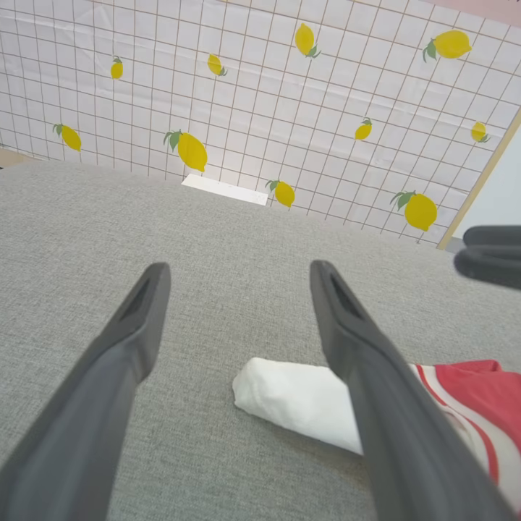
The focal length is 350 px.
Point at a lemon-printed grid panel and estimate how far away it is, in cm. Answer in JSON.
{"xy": [270, 87], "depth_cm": 79.1}
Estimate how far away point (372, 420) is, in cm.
6.7
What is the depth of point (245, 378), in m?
0.197
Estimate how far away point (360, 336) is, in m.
0.078
